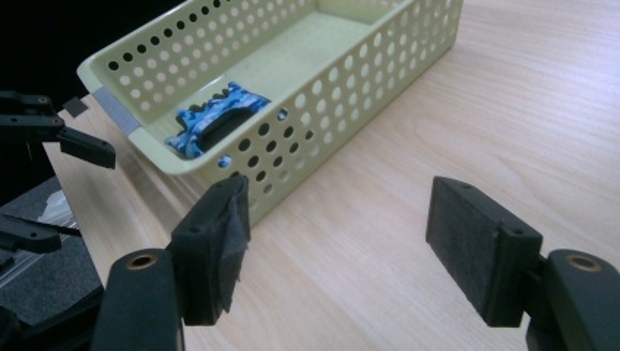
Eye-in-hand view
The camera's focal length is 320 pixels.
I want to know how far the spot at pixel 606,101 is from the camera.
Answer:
23.0 centimeters
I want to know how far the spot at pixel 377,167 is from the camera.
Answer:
24.0 centimeters
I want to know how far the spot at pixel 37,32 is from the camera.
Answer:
71.0 centimeters
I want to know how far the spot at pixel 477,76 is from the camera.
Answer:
27.5 centimeters
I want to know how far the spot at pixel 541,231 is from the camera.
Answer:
18.5 centimeters
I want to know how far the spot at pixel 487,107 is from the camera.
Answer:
25.1 centimeters
